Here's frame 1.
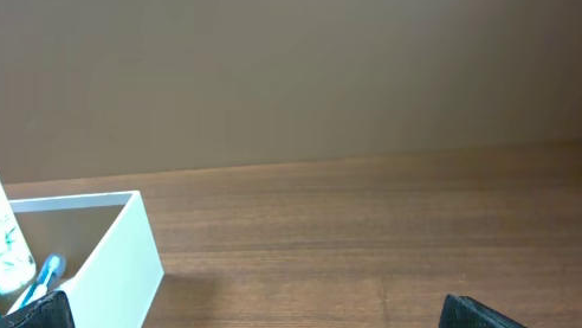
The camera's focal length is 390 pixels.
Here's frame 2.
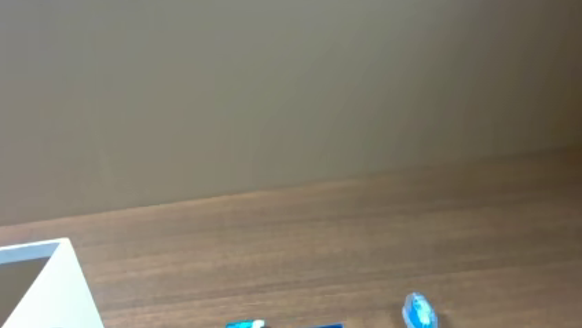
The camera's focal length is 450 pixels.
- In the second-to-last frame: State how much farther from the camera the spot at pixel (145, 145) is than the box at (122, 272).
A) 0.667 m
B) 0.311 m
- B
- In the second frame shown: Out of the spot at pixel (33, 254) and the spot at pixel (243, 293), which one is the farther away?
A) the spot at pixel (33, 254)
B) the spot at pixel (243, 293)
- B
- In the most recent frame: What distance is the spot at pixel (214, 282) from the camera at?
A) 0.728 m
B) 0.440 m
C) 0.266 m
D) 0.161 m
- B
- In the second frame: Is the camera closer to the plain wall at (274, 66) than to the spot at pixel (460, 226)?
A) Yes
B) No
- B
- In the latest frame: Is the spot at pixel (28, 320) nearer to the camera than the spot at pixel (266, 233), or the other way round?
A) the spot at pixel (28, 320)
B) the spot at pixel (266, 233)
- A
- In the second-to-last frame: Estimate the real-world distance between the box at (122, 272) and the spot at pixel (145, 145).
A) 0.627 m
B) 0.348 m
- B
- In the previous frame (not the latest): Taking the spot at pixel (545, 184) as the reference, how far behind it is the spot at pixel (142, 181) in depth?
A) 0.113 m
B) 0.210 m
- A
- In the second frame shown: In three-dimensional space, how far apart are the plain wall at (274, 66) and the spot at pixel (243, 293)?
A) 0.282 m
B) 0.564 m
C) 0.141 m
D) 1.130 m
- A
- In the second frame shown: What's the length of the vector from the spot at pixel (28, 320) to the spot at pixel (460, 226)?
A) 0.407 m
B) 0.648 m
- A
